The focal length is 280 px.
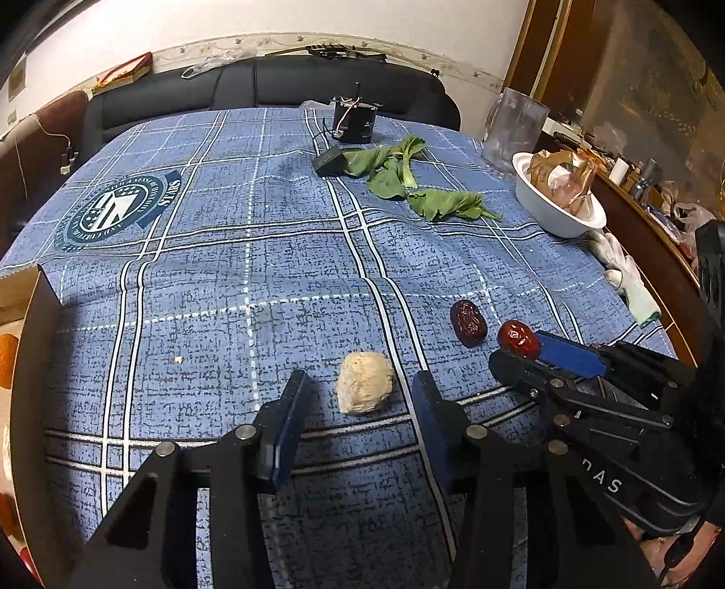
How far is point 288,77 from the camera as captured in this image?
843 millimetres

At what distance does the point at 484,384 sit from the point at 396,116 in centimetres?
120.5

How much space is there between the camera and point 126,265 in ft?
0.452

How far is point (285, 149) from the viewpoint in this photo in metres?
0.296

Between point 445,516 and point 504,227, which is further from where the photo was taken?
point 504,227

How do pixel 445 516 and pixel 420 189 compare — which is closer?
pixel 445 516

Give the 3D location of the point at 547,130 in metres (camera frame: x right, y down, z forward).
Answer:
(0.609, -0.549, 0.663)

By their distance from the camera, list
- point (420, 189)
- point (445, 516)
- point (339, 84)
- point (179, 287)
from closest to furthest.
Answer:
point (445, 516)
point (179, 287)
point (420, 189)
point (339, 84)

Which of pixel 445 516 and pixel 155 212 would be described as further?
pixel 155 212

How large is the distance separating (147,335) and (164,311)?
17mm

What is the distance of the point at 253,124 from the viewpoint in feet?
1.166

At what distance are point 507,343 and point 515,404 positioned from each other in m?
0.038

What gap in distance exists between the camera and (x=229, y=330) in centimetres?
13.4

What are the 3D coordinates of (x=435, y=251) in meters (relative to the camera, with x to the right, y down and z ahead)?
(0.054, -0.032, 0.200)

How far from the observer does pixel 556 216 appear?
0.256 meters

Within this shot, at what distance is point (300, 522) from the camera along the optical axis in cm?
8.3

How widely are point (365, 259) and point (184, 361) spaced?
126mm

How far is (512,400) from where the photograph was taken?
0.137m

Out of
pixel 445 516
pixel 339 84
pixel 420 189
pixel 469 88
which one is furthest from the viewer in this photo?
pixel 469 88

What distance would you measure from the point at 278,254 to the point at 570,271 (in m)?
0.267

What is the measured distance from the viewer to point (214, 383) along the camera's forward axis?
11.5cm

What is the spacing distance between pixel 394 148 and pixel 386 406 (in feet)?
0.994

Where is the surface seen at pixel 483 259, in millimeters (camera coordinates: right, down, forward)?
(100, -29, 216)
